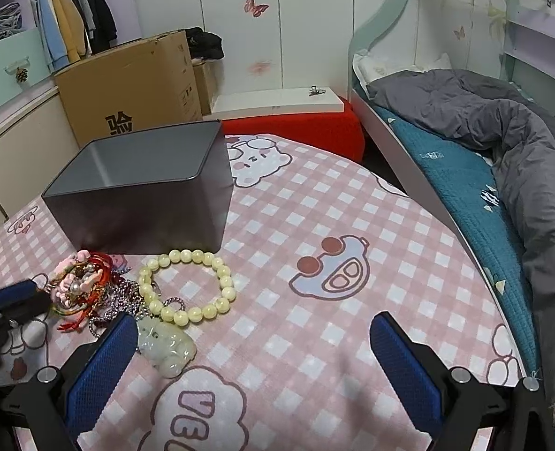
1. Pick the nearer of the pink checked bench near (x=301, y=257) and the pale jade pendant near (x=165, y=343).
pale jade pendant
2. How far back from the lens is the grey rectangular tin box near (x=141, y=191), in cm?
17.1
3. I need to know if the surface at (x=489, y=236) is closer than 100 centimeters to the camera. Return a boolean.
True
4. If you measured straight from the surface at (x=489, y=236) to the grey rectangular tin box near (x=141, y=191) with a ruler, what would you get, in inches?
29.0
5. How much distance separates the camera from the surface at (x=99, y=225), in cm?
19.3
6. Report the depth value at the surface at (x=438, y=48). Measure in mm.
1282
